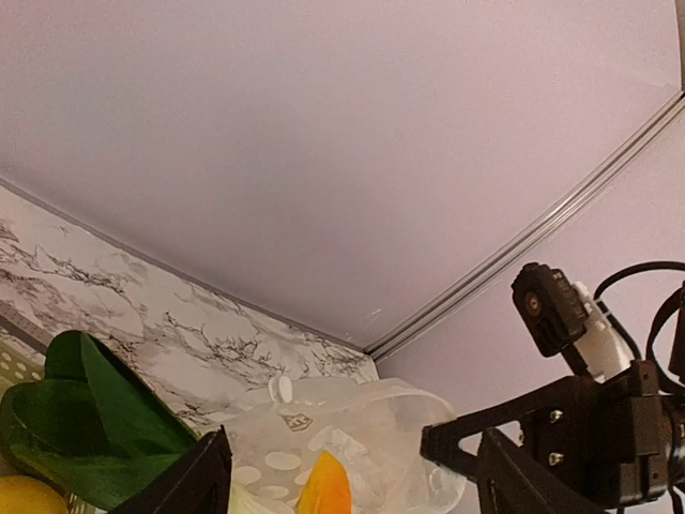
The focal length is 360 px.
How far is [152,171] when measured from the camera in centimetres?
38.1

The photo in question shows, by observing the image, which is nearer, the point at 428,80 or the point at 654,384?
the point at 654,384

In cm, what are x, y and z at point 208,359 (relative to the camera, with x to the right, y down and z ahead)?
(-17.5, 11.8, 41.5)

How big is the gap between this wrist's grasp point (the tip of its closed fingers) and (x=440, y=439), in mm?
78

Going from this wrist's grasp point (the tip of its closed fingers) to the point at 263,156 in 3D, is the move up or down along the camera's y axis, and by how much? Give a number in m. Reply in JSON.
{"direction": "up", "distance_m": 0.183}

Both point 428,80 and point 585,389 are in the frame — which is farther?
point 428,80

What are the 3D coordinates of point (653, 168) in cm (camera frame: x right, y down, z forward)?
(62.0, -19.5, 53.8)

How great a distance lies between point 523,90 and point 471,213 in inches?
8.95

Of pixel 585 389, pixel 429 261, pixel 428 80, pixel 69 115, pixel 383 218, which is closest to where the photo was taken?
pixel 585 389

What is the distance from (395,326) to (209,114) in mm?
562

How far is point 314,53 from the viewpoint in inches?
13.67

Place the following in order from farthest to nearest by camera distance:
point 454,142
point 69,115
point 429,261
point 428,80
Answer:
point 429,261
point 454,142
point 428,80
point 69,115

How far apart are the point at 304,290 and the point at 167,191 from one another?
283mm

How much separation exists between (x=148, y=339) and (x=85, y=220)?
0.18 m

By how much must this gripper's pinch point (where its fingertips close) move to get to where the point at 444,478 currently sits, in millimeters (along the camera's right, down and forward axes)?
(44, 48, 54)

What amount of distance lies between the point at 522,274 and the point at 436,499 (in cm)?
13.7

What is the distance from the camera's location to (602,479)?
10.8cm

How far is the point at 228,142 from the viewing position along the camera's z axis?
39.1cm

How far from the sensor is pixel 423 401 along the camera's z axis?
0.17m

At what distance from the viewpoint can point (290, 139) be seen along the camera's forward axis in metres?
0.41

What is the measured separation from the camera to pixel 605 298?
53.0 cm

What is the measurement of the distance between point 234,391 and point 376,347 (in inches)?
16.60

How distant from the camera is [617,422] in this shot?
0.387 feet

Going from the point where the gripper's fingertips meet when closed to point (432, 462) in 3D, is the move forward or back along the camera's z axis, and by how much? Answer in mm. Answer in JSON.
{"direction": "forward", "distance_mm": 56}

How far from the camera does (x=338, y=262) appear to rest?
0.58 meters

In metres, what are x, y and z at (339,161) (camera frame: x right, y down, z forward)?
(-0.012, -0.133, 0.454)

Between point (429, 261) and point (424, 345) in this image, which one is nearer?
point (429, 261)
